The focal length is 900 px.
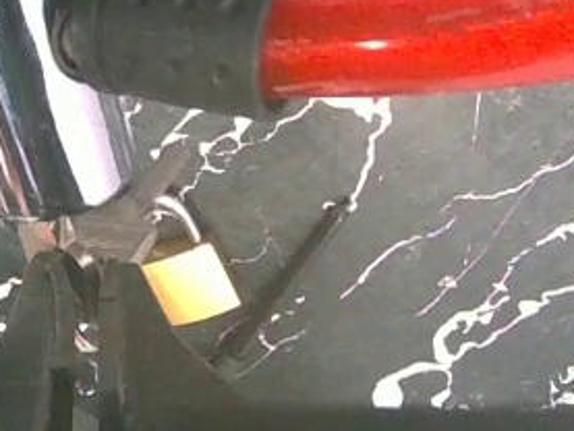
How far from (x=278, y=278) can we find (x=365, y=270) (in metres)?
0.032

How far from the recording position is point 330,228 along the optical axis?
0.330 m

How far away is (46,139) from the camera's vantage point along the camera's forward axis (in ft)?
0.395

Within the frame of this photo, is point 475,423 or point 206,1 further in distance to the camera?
point 206,1

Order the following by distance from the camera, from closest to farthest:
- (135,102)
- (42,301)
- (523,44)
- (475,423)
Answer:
(475,423)
(523,44)
(42,301)
(135,102)

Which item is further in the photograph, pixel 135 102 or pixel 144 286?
pixel 135 102

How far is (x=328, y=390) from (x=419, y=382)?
0.036 meters

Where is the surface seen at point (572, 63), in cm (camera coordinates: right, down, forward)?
(2.8, -1.6, 9.7)

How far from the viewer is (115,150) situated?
127 millimetres

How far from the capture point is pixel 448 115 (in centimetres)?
30.7

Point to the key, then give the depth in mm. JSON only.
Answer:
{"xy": [104, 224], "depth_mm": 132}

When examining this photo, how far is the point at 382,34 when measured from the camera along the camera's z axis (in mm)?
100

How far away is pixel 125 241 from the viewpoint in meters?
0.137

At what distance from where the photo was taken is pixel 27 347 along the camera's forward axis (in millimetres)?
99

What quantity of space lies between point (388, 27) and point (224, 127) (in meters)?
0.211

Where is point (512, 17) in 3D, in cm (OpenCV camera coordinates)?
(2.2, -2.0, 9.6)

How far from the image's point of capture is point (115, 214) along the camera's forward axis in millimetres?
132

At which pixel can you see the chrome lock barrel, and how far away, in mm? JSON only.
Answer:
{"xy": [25, 104], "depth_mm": 117}
